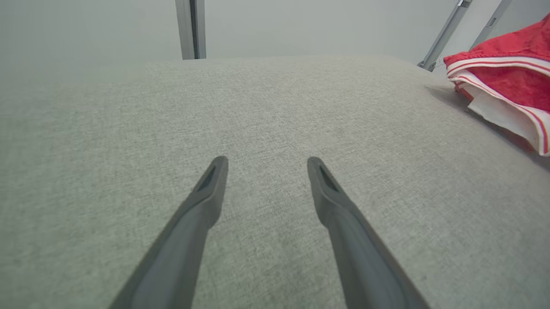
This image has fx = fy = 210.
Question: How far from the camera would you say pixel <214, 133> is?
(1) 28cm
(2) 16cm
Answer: 2

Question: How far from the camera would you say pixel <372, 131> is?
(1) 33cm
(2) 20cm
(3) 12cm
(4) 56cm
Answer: 2

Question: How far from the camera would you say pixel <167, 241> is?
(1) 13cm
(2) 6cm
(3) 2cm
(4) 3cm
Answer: 2

